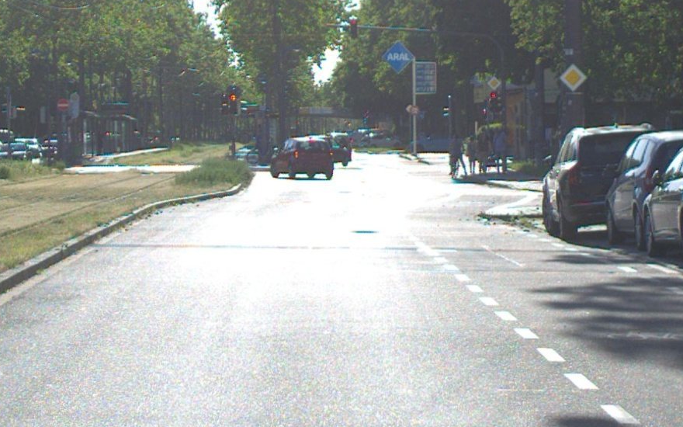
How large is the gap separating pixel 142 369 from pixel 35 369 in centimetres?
72

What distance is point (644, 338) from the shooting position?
21001 mm

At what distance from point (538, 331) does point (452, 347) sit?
6.21 ft

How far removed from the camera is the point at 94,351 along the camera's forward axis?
761 inches

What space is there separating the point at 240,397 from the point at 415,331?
5444 millimetres

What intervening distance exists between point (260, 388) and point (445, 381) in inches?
51.3

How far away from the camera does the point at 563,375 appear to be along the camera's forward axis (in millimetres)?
17918

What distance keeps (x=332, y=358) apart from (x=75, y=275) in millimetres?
11022

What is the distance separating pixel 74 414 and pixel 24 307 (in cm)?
887

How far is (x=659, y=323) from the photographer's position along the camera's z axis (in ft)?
74.9

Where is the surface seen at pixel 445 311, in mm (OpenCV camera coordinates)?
(933, 876, 23843)

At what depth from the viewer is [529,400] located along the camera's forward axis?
1630 cm

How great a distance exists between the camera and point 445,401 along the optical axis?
1603 cm

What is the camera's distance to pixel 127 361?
1857 centimetres

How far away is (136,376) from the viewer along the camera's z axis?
1737 cm

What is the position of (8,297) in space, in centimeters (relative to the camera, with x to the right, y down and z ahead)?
(-305, 77, 2437)

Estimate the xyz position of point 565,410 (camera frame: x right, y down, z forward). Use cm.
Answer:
(132, 115, 1575)

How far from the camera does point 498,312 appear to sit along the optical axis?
24.1 m
